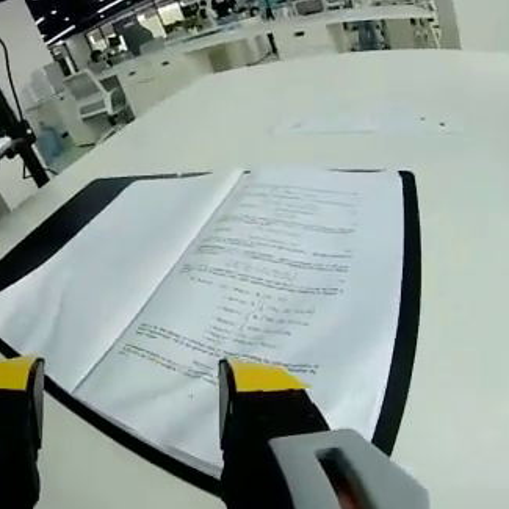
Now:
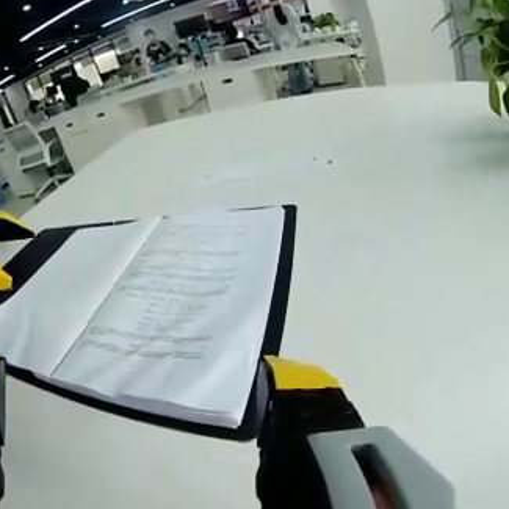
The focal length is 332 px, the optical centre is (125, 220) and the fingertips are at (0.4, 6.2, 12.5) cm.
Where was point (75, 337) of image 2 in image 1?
[117, 335]
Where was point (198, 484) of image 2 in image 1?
out of view
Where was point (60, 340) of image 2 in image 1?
[95, 337]
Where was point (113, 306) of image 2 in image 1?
[175, 293]
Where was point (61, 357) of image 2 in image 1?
[93, 364]
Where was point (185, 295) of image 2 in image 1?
[280, 288]
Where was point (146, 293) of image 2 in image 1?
[223, 280]
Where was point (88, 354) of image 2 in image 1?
[131, 367]
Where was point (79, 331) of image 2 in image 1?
[123, 325]
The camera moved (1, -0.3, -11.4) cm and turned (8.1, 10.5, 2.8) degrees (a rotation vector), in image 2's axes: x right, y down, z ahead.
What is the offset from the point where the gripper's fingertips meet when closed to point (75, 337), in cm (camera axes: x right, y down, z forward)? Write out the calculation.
In image 1: (117, 335)
Lens distortion: small
Without the rotation = (117, 335) rotated by (-8.1, -10.5, -2.8) degrees = (60, 396)
Parallax in y = 396 − 337 = 59 px
Pixels from centre = 396 − 220 = 176 px
Depth = (focal length × move down − pixels from centre × move ahead) / parallax = (332 × (-0.3) − 176 × (-11.4)) / 59 = (-99.6 − (-2006.4)) / 59 = 1906.8 / 59 = 32.3 cm
Right of the camera ≈ -5.1 cm
Down from the camera ≈ 12.1 cm
From the fingertips = (right, down, depth) − fingertips = (-5.1, 12.1, 32.3) − (0.4, 6.2, 12.5) = (-5.5, 5.9, 19.8) cm
Would closing now pinch that exact spot? no
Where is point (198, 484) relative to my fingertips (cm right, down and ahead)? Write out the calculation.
In image 1: out of view, so can't triangulate
Depth ≈ 16.4 cm
Right of the camera ≈ 4.8 cm
Down from the camera ≈ 17.5 cm
From the fingertips = (right, down, depth) − fingertips = (4.8, 17.5, 16.4) − (0.4, 6.2, 12.5) = (4.4, 11.3, 3.9) cm
Would closing now pinch that exact spot? no
